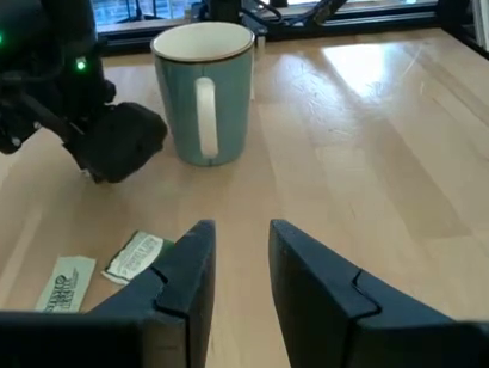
The mug @ (199, 59) — how wide is it in reality (cm)? Leave out the unit.

8.2

From end to end, how long is the mug @ (199, 59) (cm)? Leave out the unit.

13.9

